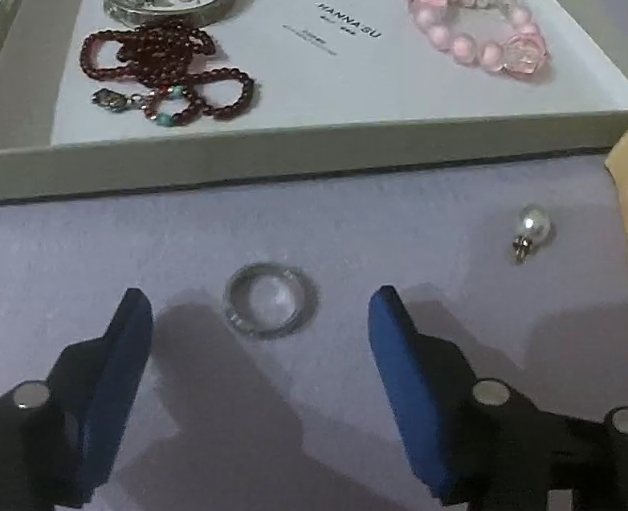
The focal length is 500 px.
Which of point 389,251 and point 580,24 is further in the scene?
point 580,24

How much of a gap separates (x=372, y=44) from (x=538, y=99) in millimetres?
82

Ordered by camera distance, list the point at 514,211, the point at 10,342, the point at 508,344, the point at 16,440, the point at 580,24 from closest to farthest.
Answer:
the point at 16,440, the point at 10,342, the point at 508,344, the point at 514,211, the point at 580,24

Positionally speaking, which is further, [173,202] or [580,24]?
[580,24]

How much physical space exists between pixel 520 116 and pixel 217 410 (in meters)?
0.131

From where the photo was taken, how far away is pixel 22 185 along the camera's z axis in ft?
0.429

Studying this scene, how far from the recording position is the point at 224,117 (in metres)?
0.167

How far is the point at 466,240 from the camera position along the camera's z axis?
15.8 centimetres

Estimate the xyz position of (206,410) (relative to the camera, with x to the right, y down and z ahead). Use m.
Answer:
(-0.026, 0.040, 0.120)

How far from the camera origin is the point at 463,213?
16.4cm

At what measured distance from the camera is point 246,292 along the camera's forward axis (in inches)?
5.42

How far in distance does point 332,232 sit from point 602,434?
0.100 m

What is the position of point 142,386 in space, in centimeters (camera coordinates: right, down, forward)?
(-4.3, 3.5, 12.0)

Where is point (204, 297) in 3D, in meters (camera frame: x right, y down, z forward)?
(-0.030, 0.012, 0.135)

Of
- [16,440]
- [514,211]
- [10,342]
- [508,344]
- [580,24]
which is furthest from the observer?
[580,24]

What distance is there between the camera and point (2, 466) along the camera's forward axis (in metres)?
0.058

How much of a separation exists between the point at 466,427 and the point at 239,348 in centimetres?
6.9

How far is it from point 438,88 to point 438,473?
6.42 inches

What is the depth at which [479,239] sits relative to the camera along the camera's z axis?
0.159 m

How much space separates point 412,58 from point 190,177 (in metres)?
0.119

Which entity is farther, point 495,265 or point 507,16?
point 507,16

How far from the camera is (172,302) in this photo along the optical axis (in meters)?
0.133

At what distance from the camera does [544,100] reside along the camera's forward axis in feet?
0.669
